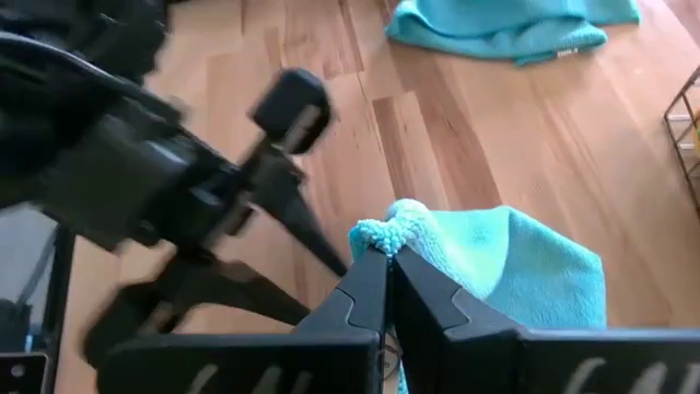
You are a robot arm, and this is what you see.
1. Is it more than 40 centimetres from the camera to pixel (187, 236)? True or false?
False
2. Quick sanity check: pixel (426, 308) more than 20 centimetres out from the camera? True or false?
False
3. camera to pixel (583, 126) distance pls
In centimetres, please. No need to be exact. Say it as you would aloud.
Thirty-two centimetres
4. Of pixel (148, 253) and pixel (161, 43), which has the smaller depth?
Pixel (161, 43)
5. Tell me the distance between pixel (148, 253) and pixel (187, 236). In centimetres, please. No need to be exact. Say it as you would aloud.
Twenty centimetres
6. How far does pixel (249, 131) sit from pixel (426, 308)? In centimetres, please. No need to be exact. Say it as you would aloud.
Thirty-four centimetres
